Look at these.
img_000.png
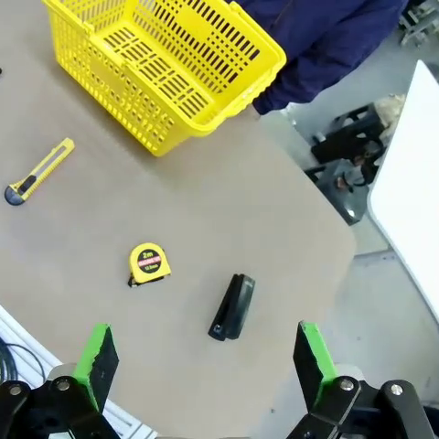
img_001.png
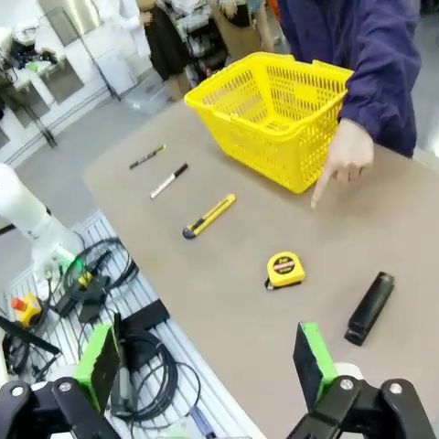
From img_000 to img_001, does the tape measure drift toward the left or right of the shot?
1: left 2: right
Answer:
2
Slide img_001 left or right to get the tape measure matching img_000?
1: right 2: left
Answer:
2
